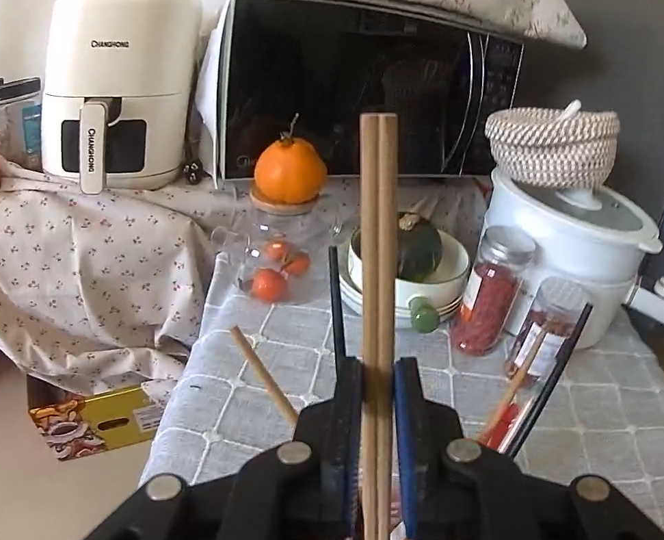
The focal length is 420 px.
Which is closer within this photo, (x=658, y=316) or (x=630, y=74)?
(x=658, y=316)

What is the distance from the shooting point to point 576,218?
1.337ft

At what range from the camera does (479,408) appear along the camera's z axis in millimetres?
394

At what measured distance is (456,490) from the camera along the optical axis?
0.070 meters

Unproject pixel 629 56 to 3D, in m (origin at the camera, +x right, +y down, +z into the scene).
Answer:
(0.494, -0.366, 0.512)

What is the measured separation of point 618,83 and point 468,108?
296mm

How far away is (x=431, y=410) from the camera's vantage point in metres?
0.093

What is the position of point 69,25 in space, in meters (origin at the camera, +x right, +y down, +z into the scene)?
(-0.353, -0.311, 0.400)

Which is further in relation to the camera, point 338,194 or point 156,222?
point 338,194

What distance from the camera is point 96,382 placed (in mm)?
570

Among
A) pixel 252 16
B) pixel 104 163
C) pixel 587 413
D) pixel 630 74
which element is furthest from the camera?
pixel 630 74

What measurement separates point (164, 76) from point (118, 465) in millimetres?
609

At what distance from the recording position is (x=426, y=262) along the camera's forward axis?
0.478 meters

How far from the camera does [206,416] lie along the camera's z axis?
14.03 inches

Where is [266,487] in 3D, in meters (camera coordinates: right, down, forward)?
(-0.013, 0.039, 0.068)

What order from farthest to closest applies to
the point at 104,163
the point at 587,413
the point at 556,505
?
the point at 104,163 → the point at 587,413 → the point at 556,505

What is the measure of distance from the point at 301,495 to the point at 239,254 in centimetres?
44.1

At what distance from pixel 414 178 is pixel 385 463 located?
1.931 feet

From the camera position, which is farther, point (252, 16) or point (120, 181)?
point (120, 181)

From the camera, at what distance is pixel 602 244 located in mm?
379

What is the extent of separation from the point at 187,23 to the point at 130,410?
58.3 cm

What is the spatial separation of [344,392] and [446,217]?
2.154 ft

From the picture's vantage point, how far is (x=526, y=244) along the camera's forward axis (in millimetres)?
403
